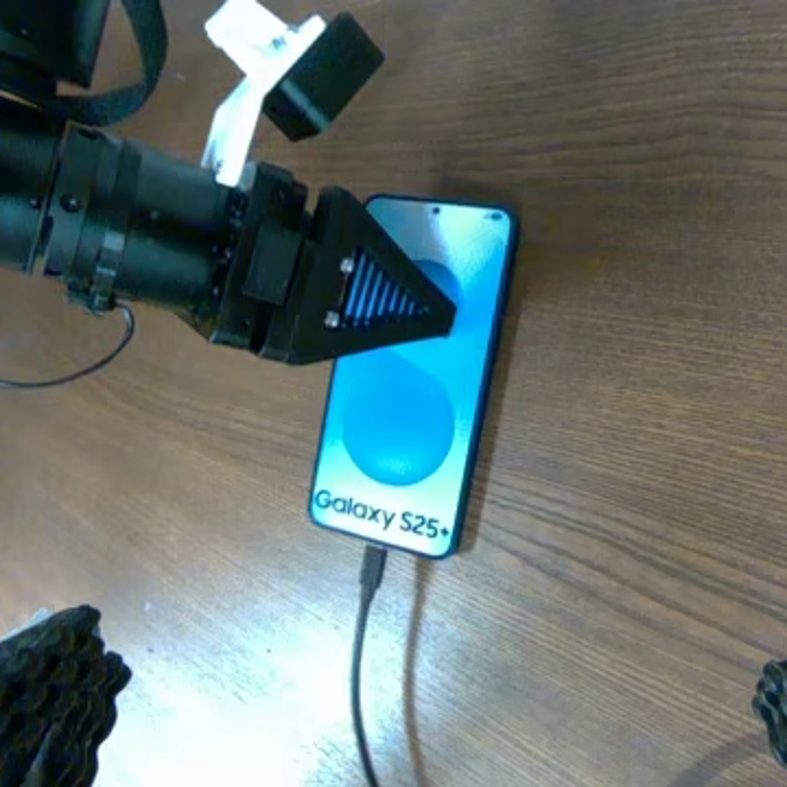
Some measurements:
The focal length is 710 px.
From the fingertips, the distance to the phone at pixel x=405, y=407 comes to 236 millimeters.
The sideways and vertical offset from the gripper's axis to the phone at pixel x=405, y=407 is 22 millimeters to the left and 72 millimeters down.
